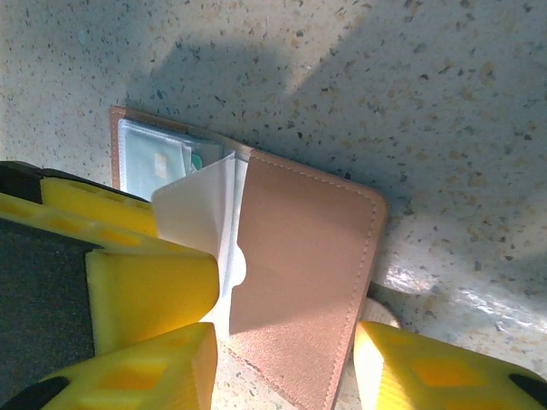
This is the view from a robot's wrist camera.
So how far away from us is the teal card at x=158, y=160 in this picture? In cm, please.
16.3
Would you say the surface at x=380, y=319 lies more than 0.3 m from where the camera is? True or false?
False.
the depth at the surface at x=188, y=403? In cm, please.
7.0
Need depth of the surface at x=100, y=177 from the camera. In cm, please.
22.4
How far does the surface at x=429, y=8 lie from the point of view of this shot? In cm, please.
10.0
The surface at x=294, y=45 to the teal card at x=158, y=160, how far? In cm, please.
7.9
